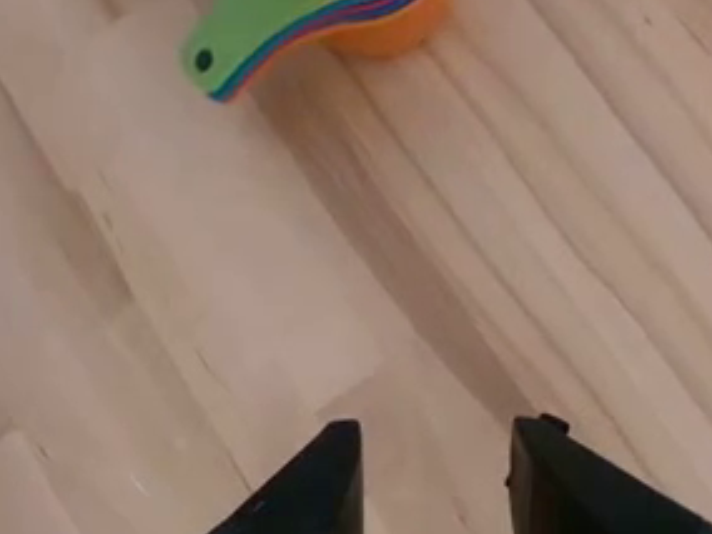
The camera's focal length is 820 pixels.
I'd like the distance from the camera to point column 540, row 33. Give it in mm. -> 419
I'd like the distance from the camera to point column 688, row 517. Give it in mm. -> 74
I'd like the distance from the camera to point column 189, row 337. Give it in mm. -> 425
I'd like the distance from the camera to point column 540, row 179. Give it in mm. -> 407
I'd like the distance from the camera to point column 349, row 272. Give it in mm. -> 416
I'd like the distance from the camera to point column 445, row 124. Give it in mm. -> 420
